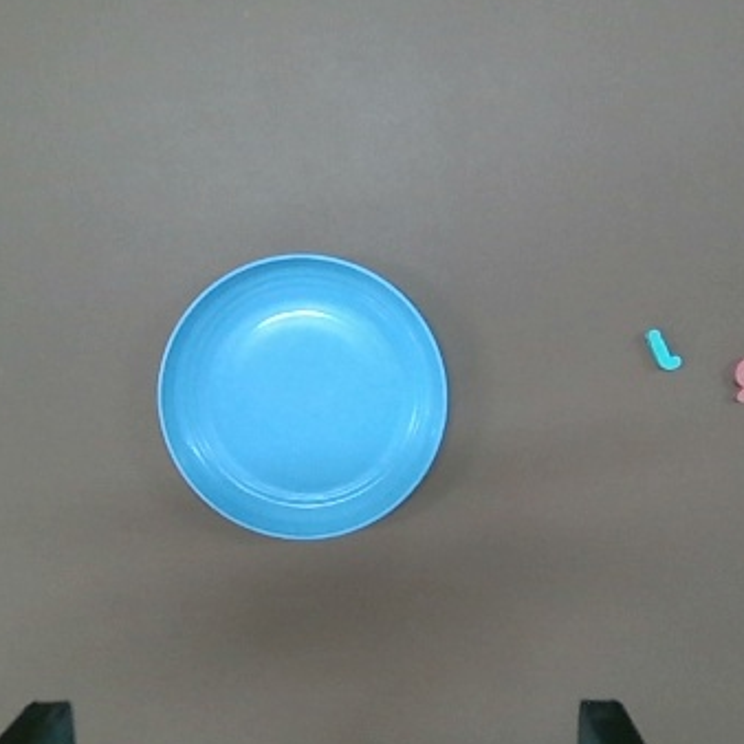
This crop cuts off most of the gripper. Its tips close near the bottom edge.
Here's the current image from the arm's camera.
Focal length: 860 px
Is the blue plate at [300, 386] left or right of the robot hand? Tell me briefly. Going by the photo, left.
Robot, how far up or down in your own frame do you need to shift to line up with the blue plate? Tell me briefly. A correction of 31mm up.
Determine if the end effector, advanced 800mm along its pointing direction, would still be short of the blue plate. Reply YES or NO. NO
